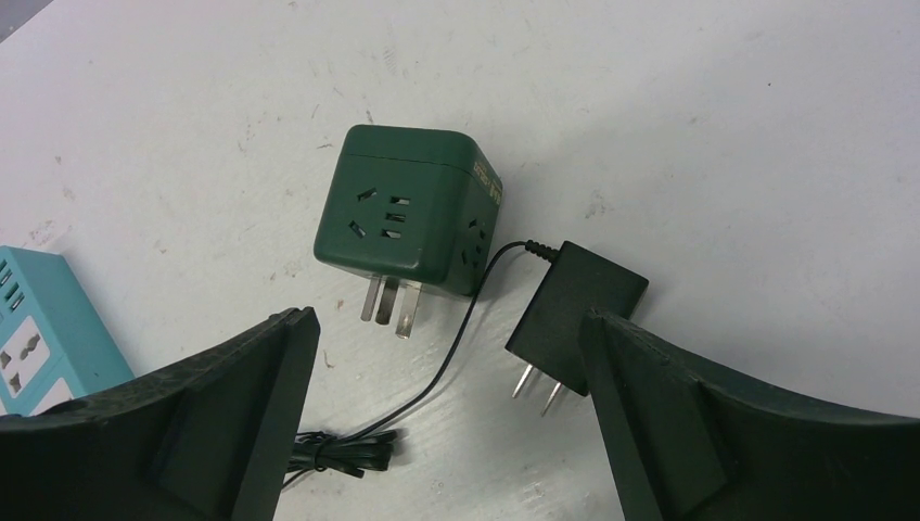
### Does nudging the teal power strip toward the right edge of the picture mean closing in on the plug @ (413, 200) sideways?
Yes.

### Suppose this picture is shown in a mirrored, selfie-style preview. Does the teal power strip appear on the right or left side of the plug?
Right.

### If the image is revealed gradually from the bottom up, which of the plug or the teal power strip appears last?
The plug.

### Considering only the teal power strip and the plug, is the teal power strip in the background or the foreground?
The background.

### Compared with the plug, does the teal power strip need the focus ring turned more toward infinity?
Yes.

